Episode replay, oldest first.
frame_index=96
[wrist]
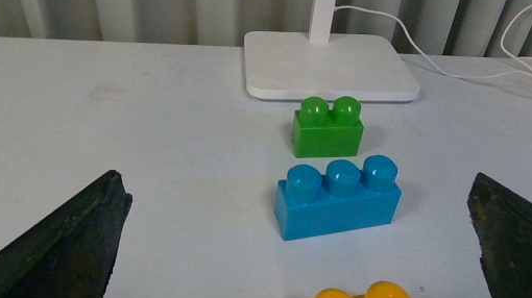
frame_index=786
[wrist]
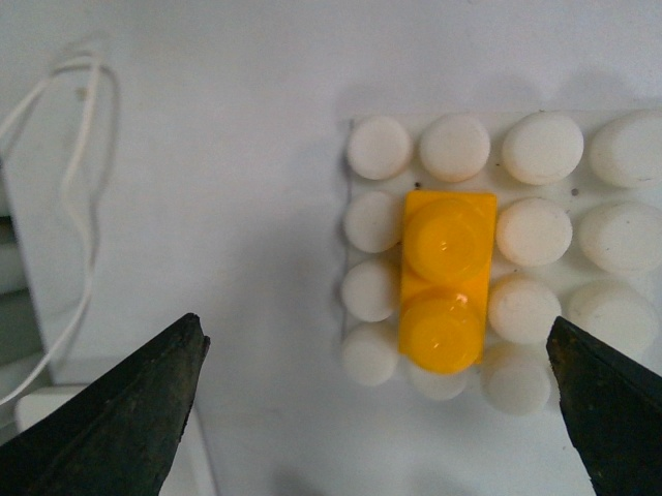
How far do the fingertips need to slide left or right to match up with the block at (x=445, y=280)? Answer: Right by 0.027 metres
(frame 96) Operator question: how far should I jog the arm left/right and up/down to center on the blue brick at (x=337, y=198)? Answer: Right by 0.053 metres, then down by 0.150 metres
